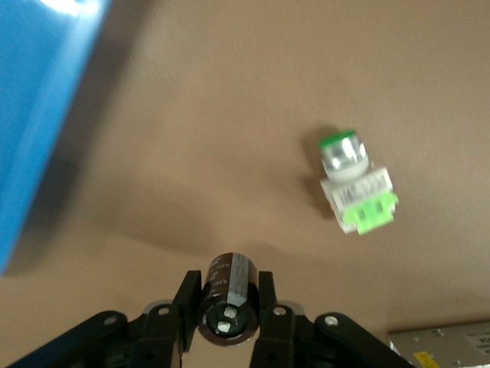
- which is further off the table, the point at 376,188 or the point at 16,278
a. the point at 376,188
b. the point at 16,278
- a
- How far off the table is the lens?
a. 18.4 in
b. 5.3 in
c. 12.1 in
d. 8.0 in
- d
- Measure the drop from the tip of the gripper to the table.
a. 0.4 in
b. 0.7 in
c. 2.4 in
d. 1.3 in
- c
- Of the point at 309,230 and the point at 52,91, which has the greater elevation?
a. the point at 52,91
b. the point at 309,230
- a
